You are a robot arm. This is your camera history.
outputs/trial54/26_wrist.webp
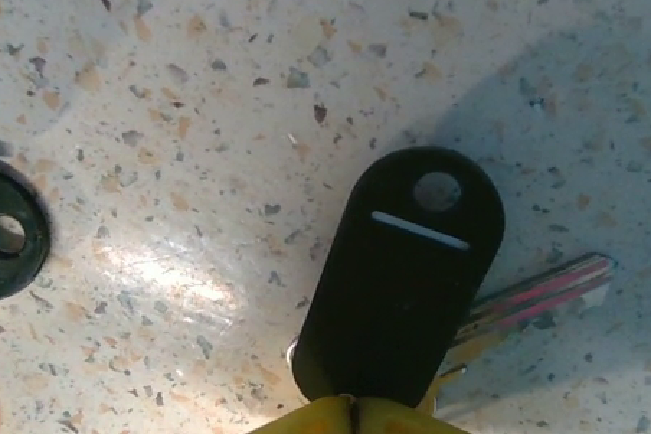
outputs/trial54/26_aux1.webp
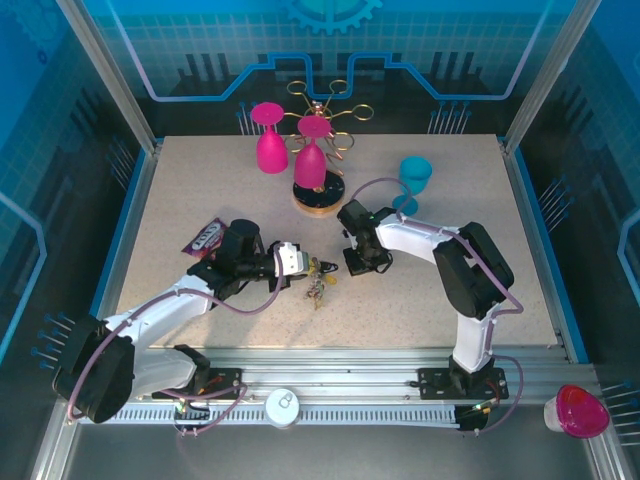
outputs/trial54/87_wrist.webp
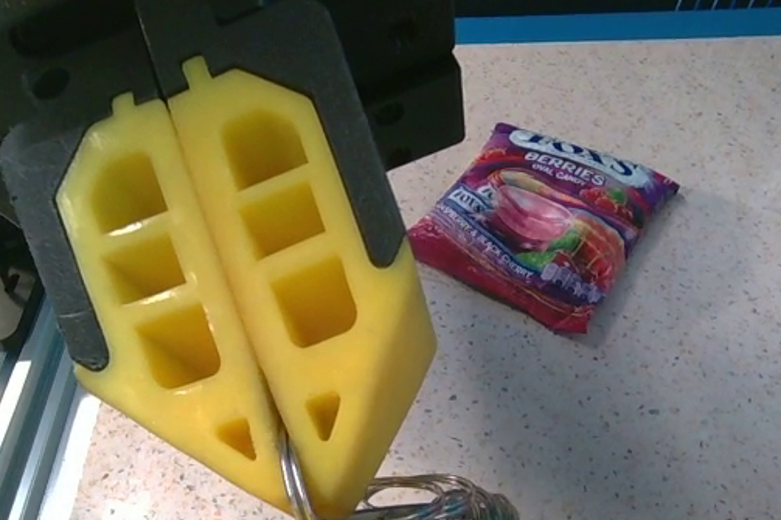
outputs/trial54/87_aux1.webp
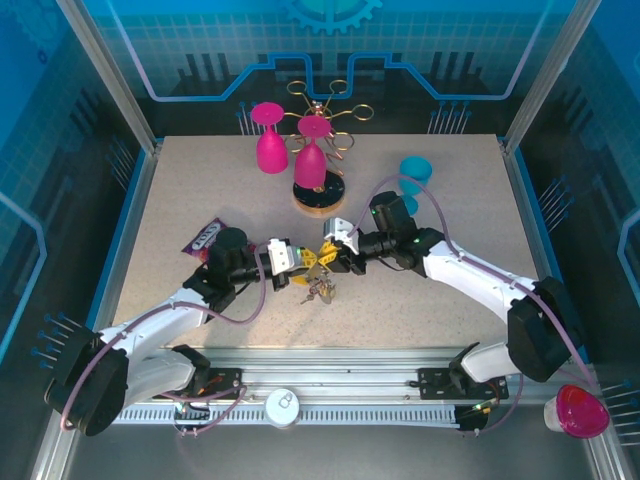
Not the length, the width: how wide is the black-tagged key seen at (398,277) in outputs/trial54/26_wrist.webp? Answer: about 0.022 meters
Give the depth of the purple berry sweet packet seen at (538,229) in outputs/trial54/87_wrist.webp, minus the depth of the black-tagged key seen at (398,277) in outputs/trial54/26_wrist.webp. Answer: 0.287 meters
